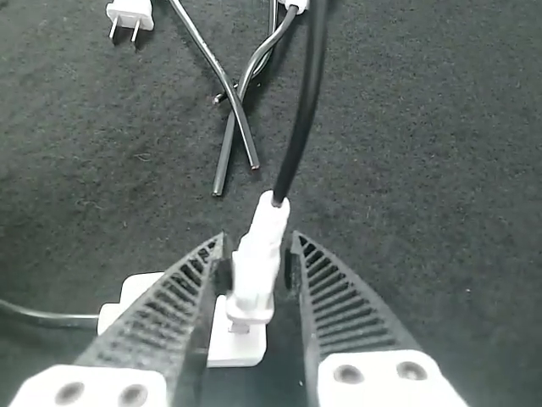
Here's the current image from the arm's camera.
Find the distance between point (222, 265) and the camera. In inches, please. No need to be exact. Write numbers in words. Five inches
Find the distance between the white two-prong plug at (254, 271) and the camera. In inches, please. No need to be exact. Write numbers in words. Five inches
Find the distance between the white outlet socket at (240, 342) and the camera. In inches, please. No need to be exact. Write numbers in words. Five inches
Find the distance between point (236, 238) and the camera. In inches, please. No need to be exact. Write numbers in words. Six inches
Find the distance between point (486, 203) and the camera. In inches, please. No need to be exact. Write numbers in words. Seven inches
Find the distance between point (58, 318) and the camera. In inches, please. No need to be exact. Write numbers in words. Six inches
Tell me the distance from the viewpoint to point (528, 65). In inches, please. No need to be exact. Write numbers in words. Eight inches
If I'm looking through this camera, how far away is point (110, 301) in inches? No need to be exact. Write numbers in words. Six inches
